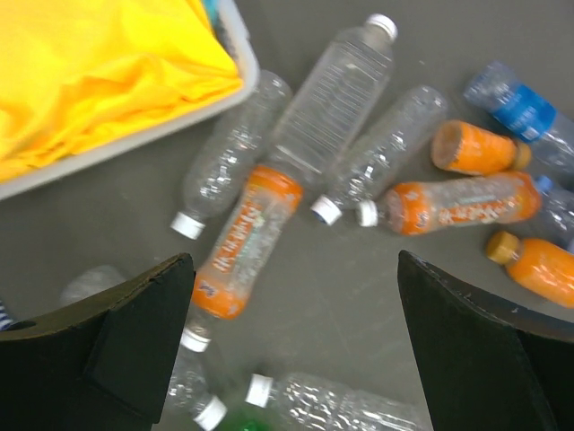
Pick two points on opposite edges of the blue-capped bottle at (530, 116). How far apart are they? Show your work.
Real span ≈ 5.4 cm
Endpoints: (516, 134), (544, 100)
Span in pixels = √((544 − 516)² + (134 − 100)²) = 44 px
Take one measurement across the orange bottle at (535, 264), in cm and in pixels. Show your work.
Real span ≈ 6.2 cm
Endpoints: (525, 286), (547, 241)
Span in pixels = √((547 − 525)² + (286 − 241)²) = 50 px
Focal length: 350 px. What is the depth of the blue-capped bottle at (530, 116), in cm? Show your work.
Distance = focal length × real span / span in pixels = 350 × 5.4 / 44 = 43.0 cm
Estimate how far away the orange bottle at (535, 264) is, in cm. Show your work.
Distance = focal length × real span / span in pixels = 350 × 6.2 / 50 = 43.4 cm
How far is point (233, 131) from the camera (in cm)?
38.9
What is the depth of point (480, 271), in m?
0.461
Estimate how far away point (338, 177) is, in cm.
40.9
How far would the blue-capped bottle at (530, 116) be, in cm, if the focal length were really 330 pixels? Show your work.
Distance = focal length × real span / span in pixels = 330 × 5.4 / 44 = 40.5 cm
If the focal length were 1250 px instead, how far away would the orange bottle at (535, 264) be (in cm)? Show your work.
Distance = focal length × real span / span in pixels = 1250 × 6.2 / 50 = 155.0 cm
